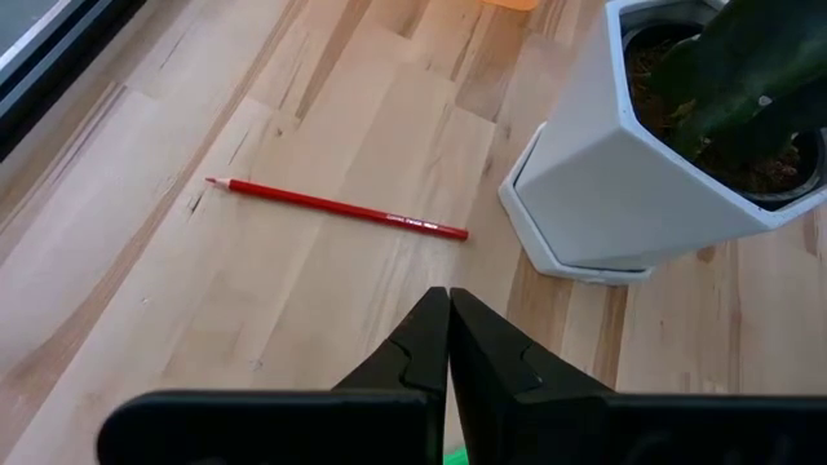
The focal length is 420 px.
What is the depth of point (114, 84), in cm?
27.4
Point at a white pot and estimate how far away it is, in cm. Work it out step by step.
Location: (613, 204)
Edge pixels: (581, 49), (692, 249)
Size in the image = √((692 - 581)² + (249 - 49)²) = 229 px
Physical size ≈ 11.9 cm
Depth = focal length × physical size / size in the image = 420 × 11.9 / 229 = 21.8 cm
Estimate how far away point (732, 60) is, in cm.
17.6
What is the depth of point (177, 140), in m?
0.270
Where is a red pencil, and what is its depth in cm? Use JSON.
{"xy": [239, 186], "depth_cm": 26.5}
